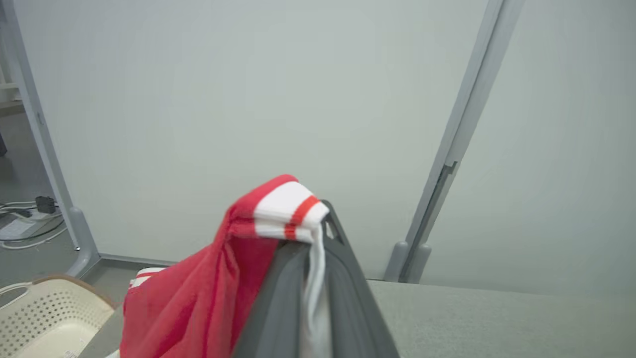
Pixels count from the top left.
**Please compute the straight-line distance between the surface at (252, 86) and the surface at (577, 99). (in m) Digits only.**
0.603

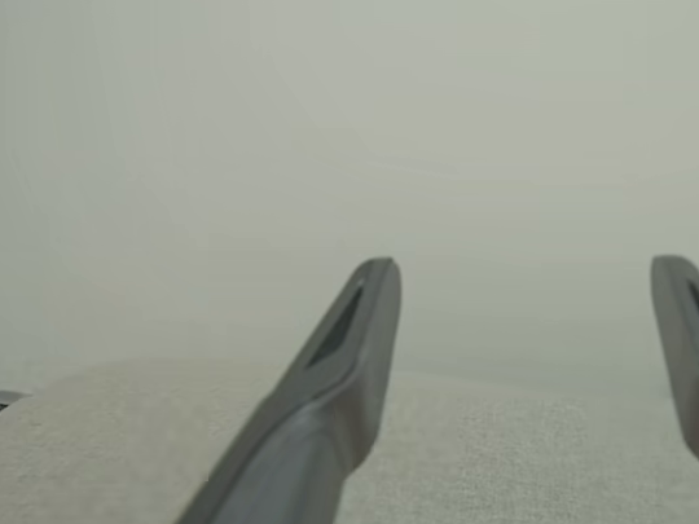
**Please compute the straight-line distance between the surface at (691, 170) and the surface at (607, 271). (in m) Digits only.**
0.151

